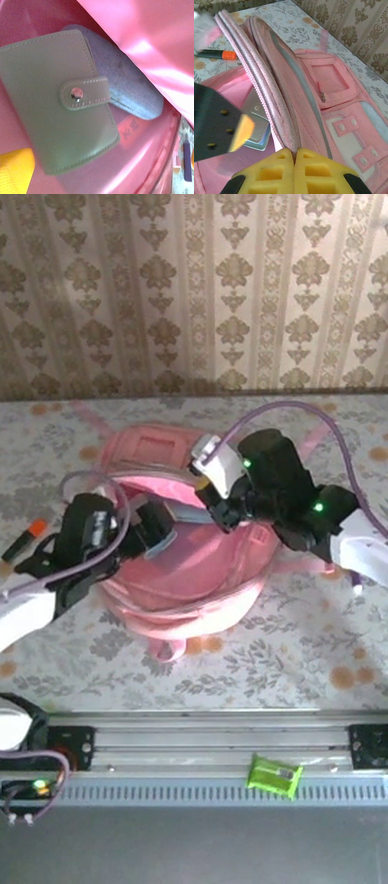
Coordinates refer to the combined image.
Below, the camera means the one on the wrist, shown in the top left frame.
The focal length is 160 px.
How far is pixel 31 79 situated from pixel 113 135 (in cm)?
7.7

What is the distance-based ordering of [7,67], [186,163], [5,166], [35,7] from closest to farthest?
[5,166]
[7,67]
[35,7]
[186,163]

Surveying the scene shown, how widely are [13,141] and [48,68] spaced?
6.1 cm

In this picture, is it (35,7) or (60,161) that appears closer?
(60,161)

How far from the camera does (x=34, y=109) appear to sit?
0.120 metres

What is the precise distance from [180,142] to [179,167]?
6.1 centimetres

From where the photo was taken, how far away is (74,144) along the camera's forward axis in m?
0.120

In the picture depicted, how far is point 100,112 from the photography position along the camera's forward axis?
5.09 inches

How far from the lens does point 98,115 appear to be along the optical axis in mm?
128

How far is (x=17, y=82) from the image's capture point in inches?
4.67

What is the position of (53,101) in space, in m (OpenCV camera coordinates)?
(-0.032, 0.003, 0.120)

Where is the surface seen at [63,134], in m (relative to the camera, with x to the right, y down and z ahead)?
(-0.025, 0.028, 0.120)

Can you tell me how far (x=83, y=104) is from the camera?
123 mm

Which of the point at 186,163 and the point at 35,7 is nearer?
the point at 35,7

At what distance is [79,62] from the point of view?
12.9cm

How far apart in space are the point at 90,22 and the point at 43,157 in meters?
0.155

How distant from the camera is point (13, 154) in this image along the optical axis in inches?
3.40
